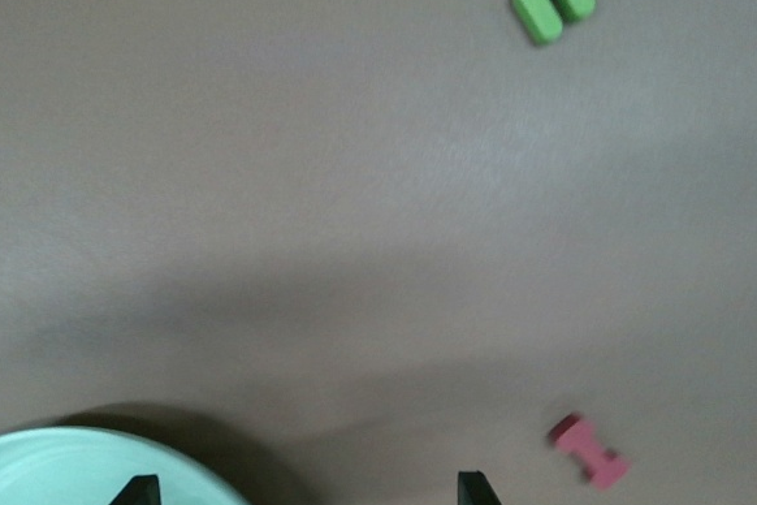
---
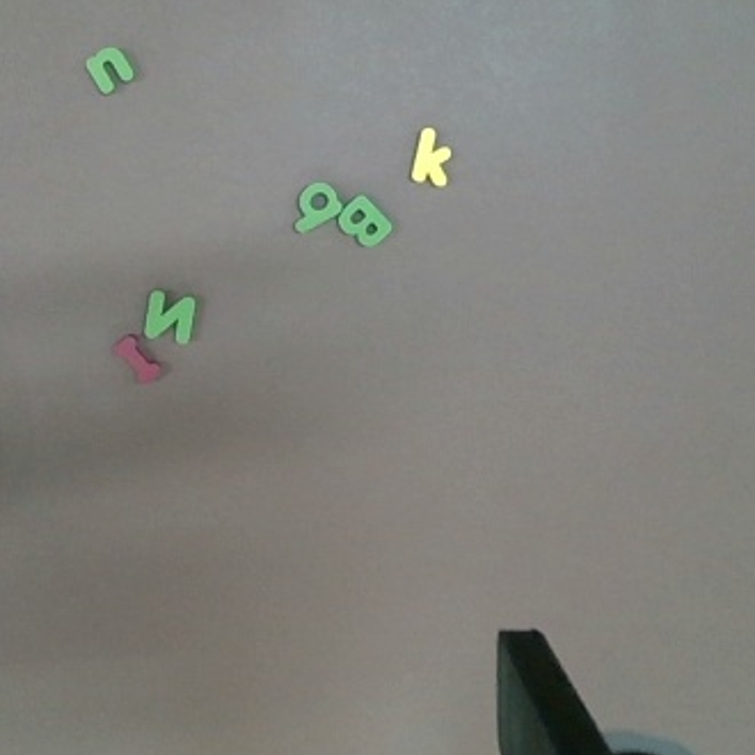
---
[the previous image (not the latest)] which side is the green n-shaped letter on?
Right
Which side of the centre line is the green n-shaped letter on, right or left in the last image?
Left
